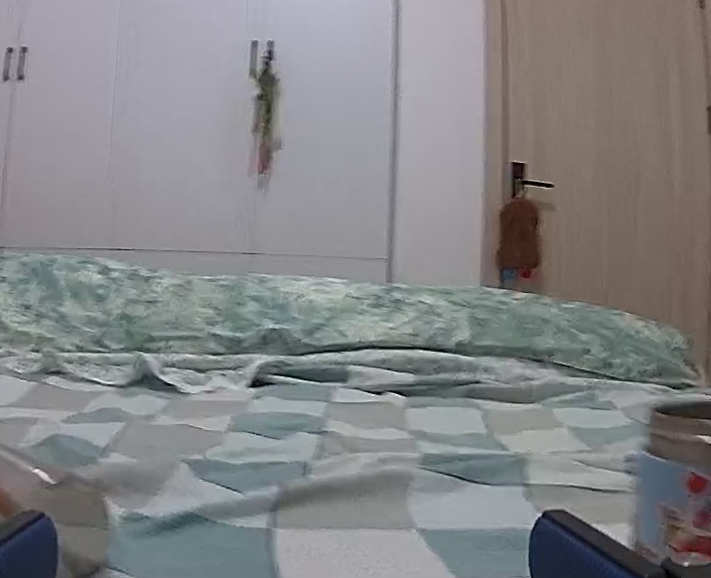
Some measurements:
how much further back is point (431, 155) compared to point (78, 308)
(A) 18.5 feet (B) 40.6 feet (C) 8.4 feet (D) 3.8 feet
(D)
how much further back is point (282, 248) compared to point (30, 284)
(A) 2.0 feet (B) 0.6 feet (C) 1.1 feet (D) 3.6 feet
(D)
Please determine how far apart point (276, 316) and point (78, 308) are.
(A) 1.2 feet (B) 0.6 feet
(A)
Where along the depth axis is point (276, 316), counting from the camera?
(A) 7.8 feet (B) 4.0 feet (C) 2.0 feet (D) 15.4 feet
(B)
At what distance from the camera does point (674, 377) appear?
(A) 4.1 feet (B) 7.7 feet (C) 2.2 feet
(A)
What's the length of the vector from point (425, 331) to point (282, 248)?
(A) 1.1 feet (B) 8.2 feet (C) 2.1 feet (D) 4.1 feet
(D)
